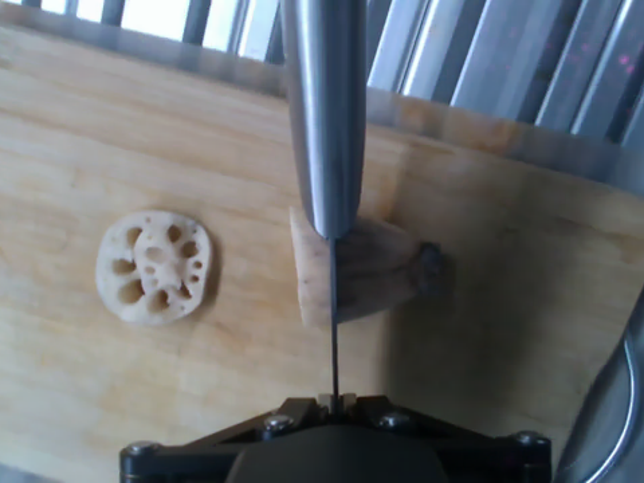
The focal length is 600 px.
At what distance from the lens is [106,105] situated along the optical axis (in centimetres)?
28.7

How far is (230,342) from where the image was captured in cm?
31.3

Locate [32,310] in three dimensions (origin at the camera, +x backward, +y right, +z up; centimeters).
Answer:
(-32.4, -15.0, -3.6)

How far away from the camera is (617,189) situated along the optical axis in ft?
0.878

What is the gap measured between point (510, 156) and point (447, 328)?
0.088 metres

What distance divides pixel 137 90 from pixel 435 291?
168 millimetres

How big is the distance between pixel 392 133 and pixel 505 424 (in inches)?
6.17

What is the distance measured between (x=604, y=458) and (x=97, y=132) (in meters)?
0.304

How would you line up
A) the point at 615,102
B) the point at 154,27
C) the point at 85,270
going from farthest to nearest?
the point at 85,270
the point at 154,27
the point at 615,102

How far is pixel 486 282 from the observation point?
28.5 cm

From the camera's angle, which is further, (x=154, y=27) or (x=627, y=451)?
(x=627, y=451)

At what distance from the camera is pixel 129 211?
0.301 m

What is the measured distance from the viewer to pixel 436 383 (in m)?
0.303

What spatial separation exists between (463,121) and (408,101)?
2.7cm

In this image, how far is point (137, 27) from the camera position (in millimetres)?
294

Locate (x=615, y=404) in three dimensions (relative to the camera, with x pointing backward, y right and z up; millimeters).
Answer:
(-306, 150, -83)

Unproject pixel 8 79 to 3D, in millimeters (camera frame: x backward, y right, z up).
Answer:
(-291, -146, 76)

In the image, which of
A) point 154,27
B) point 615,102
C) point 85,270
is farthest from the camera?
point 85,270

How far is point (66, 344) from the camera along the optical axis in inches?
12.86

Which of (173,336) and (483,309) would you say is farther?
(173,336)

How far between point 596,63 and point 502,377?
15.4 cm

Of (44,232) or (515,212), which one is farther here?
(44,232)

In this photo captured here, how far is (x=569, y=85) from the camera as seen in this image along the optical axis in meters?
0.272
